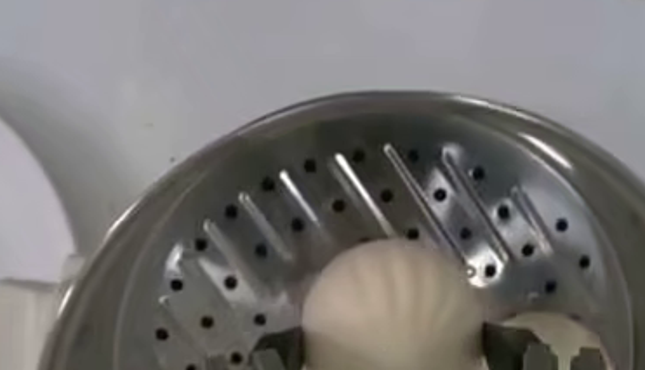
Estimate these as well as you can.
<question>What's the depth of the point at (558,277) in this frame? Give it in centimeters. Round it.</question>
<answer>30 centimeters</answer>
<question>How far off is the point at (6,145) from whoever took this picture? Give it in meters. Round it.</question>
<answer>0.41 meters</answer>
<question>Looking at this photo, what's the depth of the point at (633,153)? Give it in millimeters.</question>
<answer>441 millimeters</answer>
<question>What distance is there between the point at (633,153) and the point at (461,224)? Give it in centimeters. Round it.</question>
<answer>24 centimeters</answer>
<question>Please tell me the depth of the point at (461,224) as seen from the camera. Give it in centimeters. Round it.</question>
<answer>29 centimeters</answer>
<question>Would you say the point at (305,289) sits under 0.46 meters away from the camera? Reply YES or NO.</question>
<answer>YES</answer>
